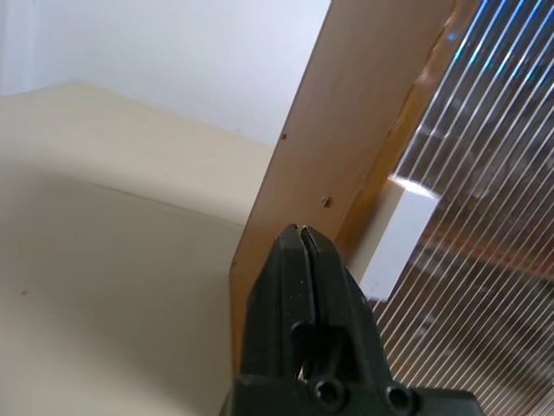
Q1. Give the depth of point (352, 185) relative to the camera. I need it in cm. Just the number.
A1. 12.9

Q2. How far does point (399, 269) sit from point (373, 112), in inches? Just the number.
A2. 2.4

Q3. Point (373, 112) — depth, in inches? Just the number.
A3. 5.2

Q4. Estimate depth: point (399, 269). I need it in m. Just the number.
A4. 0.126

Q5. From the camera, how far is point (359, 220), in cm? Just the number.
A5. 12.5

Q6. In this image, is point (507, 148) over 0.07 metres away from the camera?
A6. Yes

